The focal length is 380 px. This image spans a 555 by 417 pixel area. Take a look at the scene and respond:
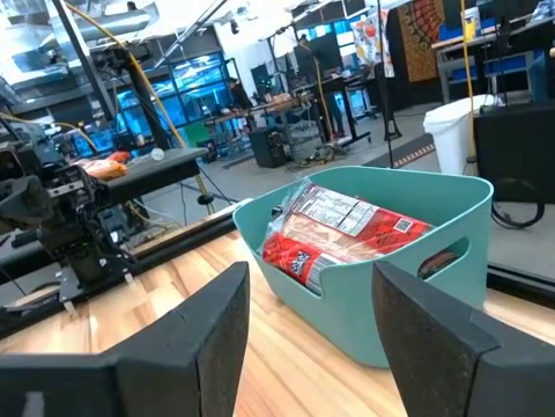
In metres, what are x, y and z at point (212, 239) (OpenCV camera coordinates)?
(-0.133, 0.063, 0.764)

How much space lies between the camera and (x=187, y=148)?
3.752ft

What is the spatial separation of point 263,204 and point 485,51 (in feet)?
8.54

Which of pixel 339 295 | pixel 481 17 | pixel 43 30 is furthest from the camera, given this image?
pixel 43 30

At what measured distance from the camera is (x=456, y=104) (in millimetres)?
2392

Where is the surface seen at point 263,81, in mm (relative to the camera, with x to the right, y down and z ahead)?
(-199, -1731, 5122)

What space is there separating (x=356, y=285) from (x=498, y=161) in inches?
87.46

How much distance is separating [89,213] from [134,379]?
694 mm

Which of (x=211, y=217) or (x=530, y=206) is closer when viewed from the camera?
(x=211, y=217)

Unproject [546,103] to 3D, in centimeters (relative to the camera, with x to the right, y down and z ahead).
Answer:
(144.6, -56.3, 198.7)

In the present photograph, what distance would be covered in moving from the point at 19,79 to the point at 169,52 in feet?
6.03

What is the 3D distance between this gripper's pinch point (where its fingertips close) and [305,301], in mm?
275

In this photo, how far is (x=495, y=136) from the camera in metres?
2.08

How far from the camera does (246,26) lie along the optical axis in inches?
202.46

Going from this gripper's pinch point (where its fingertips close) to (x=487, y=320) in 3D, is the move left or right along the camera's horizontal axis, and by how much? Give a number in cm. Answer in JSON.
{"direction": "right", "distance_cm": 2.8}

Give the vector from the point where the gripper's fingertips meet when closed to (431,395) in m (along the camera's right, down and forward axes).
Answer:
(0.019, 0.018, -0.036)

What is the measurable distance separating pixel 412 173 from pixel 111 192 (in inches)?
31.43

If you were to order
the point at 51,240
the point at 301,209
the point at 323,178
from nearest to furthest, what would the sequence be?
the point at 301,209 < the point at 323,178 < the point at 51,240

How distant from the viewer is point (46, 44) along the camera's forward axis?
457.7 centimetres

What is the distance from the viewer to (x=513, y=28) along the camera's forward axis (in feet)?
7.62

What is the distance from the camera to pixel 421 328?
0.251 feet

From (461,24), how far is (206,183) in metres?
2.11

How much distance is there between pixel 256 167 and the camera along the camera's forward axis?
500.0cm

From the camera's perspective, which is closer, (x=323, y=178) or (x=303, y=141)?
(x=323, y=178)

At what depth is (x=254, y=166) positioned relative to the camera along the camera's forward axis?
510.1 cm

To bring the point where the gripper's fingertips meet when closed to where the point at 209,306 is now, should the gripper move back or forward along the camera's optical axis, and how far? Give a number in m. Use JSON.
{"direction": "back", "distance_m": 0.034}

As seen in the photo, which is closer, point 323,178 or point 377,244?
point 377,244
